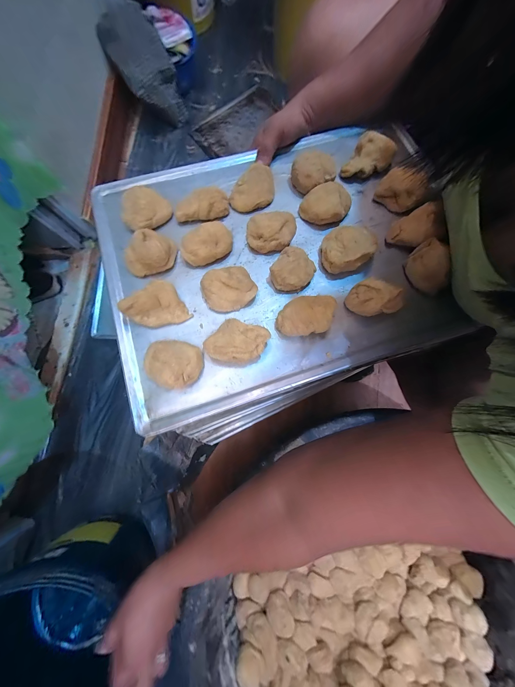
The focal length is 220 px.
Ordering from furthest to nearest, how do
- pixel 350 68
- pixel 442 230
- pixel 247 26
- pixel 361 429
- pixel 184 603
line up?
pixel 247 26
pixel 184 603
pixel 350 68
pixel 442 230
pixel 361 429

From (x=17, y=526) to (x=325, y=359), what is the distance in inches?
32.18

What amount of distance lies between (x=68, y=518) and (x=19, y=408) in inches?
14.57

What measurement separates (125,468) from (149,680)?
0.42 meters

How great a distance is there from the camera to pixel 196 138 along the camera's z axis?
0.78 m

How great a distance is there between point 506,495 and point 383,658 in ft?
2.10

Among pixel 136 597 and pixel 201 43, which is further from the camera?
pixel 201 43

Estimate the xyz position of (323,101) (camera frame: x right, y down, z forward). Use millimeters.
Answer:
(90, -331, 307)

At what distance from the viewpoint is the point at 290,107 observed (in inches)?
11.61

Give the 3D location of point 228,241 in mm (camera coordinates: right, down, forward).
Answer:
(-34, -121, 266)

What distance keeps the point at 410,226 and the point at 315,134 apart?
7.93 inches

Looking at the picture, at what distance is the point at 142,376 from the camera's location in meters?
0.23

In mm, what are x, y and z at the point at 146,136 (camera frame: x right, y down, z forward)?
(-378, -703, 762)

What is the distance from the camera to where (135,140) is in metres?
0.76

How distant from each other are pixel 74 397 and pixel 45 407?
22.4 cm

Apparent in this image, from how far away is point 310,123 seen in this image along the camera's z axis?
316 millimetres

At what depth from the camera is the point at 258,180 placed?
0.929 ft

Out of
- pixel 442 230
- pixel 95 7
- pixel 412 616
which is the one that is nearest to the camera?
pixel 442 230

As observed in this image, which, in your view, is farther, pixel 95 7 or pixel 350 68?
pixel 95 7

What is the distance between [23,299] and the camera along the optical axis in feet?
1.58

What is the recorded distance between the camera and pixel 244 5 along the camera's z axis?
32.64 inches

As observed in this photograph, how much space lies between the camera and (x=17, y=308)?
469 millimetres

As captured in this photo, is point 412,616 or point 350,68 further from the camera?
point 412,616
